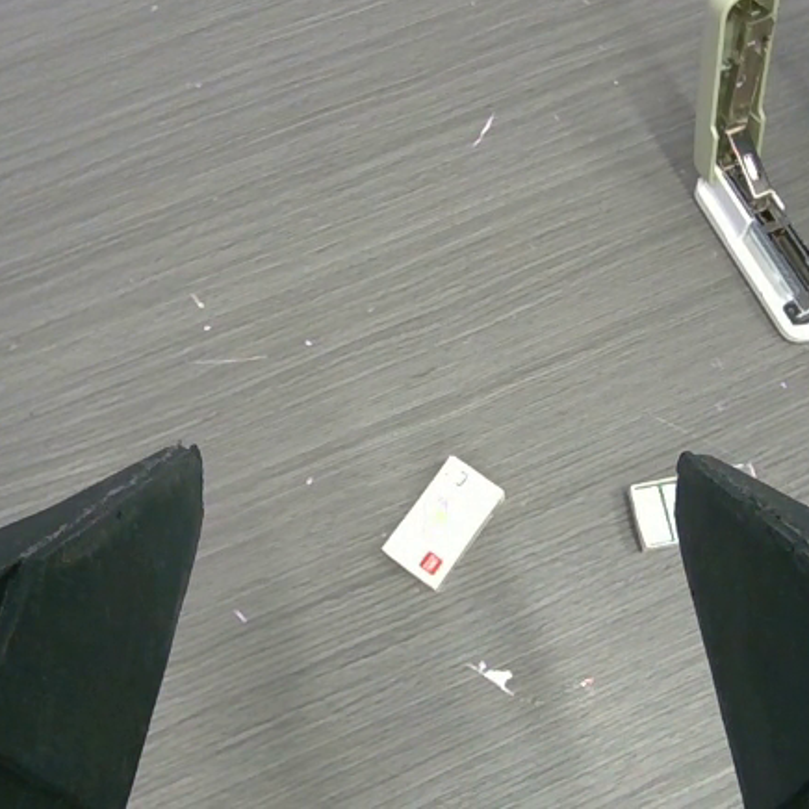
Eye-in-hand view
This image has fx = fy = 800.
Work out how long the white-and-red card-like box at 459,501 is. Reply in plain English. My estimate is 53 millimetres.
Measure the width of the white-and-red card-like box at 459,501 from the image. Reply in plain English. 30 millimetres wide.
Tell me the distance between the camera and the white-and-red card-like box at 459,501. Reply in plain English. 368 millimetres, roughly.
